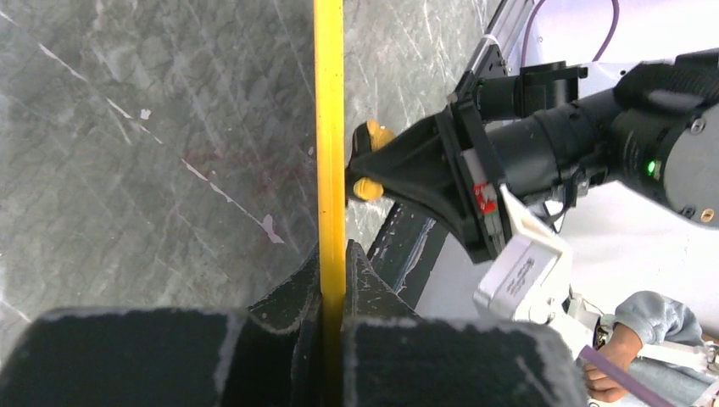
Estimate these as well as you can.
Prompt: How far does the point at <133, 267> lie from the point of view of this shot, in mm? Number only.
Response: 249

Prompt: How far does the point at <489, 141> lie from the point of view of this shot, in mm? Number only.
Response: 223

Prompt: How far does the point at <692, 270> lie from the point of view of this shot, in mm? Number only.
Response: 1403

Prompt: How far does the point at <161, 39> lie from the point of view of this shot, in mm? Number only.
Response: 248

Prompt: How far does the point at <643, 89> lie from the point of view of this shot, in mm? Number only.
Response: 182

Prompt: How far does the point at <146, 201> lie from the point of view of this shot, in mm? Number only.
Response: 251

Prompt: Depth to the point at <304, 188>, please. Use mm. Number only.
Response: 347

